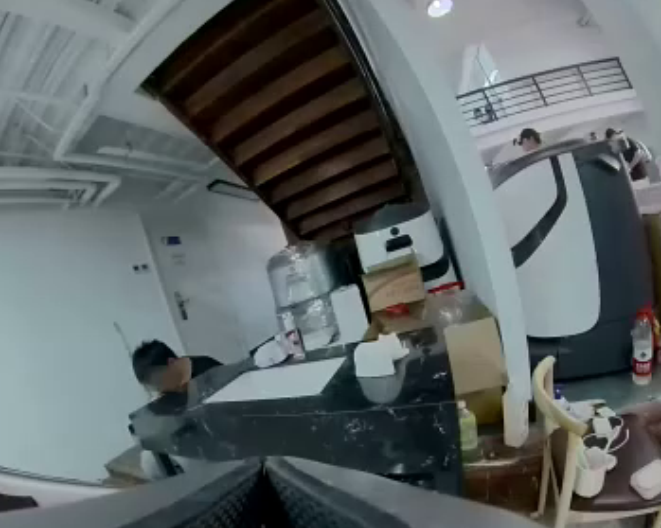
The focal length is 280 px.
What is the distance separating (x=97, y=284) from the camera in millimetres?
2078

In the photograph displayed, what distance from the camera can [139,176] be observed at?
2.694 metres

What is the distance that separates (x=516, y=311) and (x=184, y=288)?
3.084 metres

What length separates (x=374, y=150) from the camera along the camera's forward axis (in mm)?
2455

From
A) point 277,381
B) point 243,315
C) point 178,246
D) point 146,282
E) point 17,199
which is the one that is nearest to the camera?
point 277,381

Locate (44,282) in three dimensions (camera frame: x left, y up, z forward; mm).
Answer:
(2333, -56, 1649)

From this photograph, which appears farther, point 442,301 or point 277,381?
point 442,301

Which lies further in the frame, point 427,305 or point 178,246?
point 178,246

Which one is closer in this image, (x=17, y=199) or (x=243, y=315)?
(x=17, y=199)

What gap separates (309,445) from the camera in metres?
0.530

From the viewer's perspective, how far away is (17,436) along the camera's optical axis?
1046mm

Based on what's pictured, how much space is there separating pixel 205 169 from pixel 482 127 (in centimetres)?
565.6

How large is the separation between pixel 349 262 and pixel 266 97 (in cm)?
152.4

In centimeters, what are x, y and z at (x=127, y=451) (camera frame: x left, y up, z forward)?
(161.5, -151.6, 163.5)

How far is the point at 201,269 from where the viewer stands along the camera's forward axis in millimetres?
3343

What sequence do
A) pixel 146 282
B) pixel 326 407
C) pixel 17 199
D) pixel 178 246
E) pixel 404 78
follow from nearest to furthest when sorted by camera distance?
pixel 326 407 < pixel 404 78 < pixel 17 199 < pixel 146 282 < pixel 178 246

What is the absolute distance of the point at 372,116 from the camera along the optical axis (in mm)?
2213

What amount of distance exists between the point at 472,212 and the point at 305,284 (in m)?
1.302

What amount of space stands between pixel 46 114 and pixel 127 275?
1628 millimetres

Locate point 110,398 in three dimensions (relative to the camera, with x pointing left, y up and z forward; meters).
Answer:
(1.869, -1.127, 1.816)

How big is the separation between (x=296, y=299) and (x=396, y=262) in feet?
2.754

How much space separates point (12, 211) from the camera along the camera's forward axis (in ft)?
5.045

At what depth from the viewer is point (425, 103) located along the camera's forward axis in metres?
1.156
